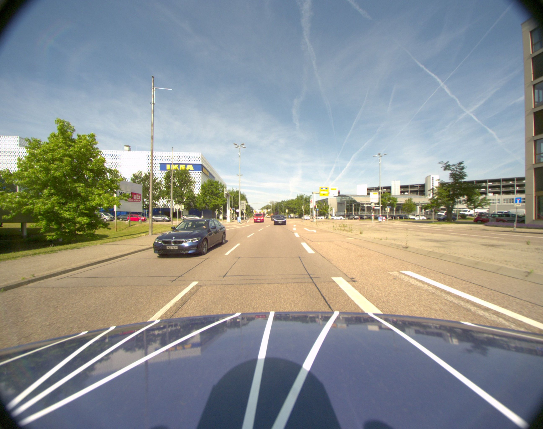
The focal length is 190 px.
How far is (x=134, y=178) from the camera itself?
2639 inches

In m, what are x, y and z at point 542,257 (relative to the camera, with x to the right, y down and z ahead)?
(8.52, 1.29, 6.01)

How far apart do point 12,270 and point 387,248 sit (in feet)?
43.4

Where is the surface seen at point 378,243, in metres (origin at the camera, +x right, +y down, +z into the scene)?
(5.34, 1.34, 9.57)

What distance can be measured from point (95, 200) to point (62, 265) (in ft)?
27.7

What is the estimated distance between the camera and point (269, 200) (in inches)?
2466

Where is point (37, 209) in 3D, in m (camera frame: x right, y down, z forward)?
(-13.64, -0.42, 11.07)

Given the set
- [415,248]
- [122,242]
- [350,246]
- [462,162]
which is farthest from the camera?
[462,162]

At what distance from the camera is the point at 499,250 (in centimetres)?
726

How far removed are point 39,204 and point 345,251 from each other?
1661cm

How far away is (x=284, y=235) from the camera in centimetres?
1526

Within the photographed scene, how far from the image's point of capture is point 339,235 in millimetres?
14499

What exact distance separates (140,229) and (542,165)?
2005 inches

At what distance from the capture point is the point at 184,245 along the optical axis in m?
6.90

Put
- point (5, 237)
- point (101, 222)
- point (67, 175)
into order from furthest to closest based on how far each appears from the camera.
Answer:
1. point (5, 237)
2. point (101, 222)
3. point (67, 175)

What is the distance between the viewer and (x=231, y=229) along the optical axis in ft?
74.2

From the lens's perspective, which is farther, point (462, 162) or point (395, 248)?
point (462, 162)

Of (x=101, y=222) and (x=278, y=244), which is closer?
(x=278, y=244)

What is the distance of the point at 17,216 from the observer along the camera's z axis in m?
11.0

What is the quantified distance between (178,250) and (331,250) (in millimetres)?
6229

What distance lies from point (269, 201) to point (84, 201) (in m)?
50.0

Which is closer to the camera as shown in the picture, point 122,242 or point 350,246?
point 350,246

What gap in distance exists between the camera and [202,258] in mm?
7410
